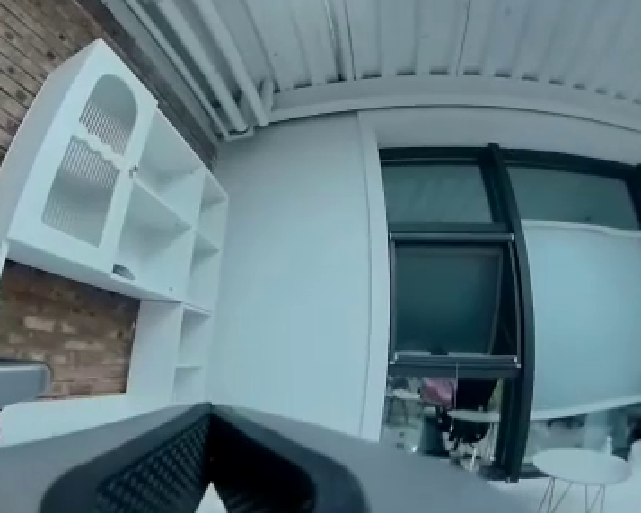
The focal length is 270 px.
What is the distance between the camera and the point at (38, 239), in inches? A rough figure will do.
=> 14 in
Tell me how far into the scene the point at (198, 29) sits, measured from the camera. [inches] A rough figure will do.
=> 45 in
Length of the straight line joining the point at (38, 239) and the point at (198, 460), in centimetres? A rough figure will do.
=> 60 cm
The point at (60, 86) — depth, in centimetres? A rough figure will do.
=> 43 cm
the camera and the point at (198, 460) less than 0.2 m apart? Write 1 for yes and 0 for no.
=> 1
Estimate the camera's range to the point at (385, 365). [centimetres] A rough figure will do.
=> 133 cm
